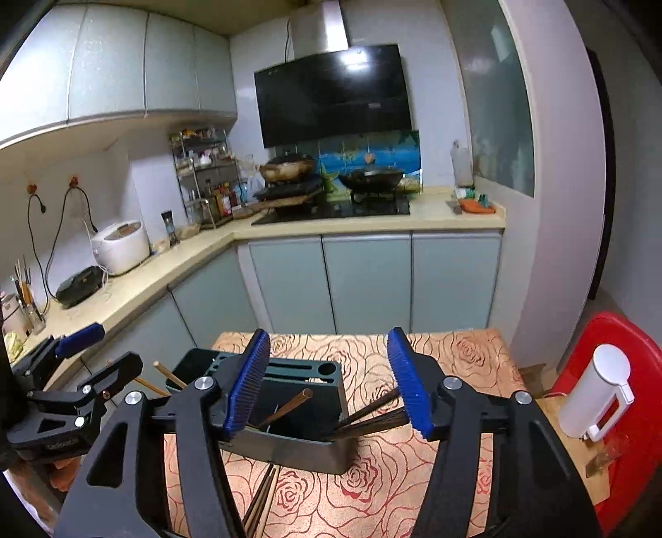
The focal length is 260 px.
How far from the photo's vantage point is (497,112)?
0.679 m

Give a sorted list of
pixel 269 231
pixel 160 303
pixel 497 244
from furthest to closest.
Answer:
1. pixel 269 231
2. pixel 497 244
3. pixel 160 303

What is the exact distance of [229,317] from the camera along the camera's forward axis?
1.124 meters

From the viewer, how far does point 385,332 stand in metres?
1.173

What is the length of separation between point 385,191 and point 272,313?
2.732 ft

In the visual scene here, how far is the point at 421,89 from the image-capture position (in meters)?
1.078

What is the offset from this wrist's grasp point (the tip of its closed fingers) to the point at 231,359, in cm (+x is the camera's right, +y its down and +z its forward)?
(-4.0, -0.2, -3.8)

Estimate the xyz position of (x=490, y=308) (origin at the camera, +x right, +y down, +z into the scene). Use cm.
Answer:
(72.9, 16.4, 97.2)

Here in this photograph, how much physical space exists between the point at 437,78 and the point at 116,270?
74.07 inches

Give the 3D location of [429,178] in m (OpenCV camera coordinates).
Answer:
(0.575, -0.531, 1.311)

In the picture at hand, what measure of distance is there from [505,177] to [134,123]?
63.14 inches

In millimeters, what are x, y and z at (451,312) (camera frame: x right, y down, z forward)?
(547, 181, 1037)

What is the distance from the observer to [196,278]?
923 millimetres

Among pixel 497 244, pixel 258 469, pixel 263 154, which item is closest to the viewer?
pixel 258 469

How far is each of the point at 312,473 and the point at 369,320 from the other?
923 millimetres

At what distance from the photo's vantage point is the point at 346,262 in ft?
3.482

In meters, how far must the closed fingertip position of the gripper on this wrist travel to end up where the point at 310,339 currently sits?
0.423

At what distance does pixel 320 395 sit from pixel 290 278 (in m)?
0.952

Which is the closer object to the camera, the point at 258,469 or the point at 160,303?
the point at 258,469

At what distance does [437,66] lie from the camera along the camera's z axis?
983mm

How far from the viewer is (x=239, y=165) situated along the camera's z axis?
1544 millimetres

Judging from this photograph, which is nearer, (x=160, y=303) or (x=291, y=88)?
(x=160, y=303)

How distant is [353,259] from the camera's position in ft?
3.434

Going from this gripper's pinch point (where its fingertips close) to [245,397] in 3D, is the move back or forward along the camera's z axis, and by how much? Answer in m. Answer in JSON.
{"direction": "back", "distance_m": 0.049}

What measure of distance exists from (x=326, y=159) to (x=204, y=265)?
0.923m

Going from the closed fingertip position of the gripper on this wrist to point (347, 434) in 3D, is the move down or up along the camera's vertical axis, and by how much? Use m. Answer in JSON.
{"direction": "down", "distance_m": 0.105}

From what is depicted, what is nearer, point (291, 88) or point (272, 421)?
point (272, 421)
